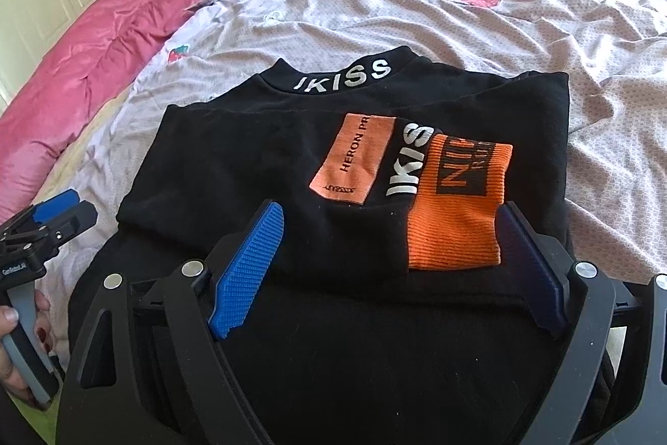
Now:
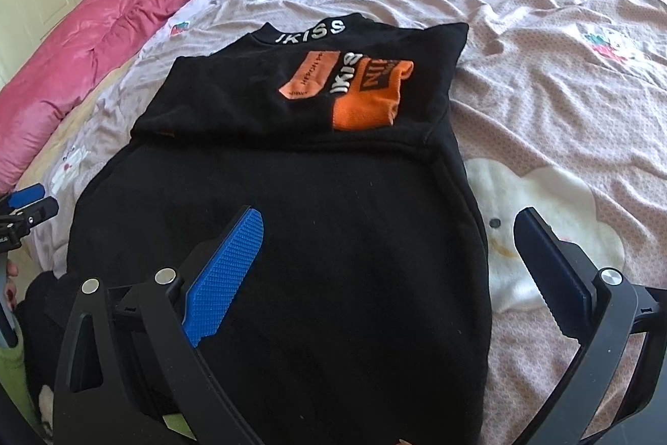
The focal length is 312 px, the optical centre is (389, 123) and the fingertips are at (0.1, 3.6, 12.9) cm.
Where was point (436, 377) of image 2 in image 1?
out of view
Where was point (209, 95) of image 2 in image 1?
[206, 179]
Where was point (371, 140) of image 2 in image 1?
[474, 294]
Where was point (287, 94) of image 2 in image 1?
[322, 189]
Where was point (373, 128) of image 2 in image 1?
[471, 270]
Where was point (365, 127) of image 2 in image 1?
[460, 267]
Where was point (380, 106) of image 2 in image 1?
[478, 230]
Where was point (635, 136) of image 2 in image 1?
out of view
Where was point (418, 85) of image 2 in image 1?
[520, 179]
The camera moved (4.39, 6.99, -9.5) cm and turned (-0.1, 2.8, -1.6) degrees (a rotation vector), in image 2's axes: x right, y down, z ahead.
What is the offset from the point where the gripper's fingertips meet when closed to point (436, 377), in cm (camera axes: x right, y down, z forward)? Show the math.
In image 1: out of view, so can't triangulate
Estimated depth ~ 12.0 cm
Right of the camera ~ 2.4 cm
Down from the camera ~ 13.1 cm
From the fingertips = (right, down, depth) - fingertips = (2.4, 13.1, 12.0) - (0.1, 3.6, 12.9) = (2.3, 9.5, -0.9) cm
Would the fingertips close on that exact spot? no
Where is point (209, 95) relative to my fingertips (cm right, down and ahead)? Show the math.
In image 1: (206, 179)
Lens distortion: too large to triangulate
Estimated depth ~ 29.7 cm
Right of the camera ~ -19.5 cm
Down from the camera ~ -3.1 cm
From the fingertips = (right, down, depth) - fingertips = (-19.5, -3.1, 29.7) - (0.1, 3.6, 12.9) = (-19.6, -6.7, 16.8) cm
Would the fingertips close on that exact spot? no
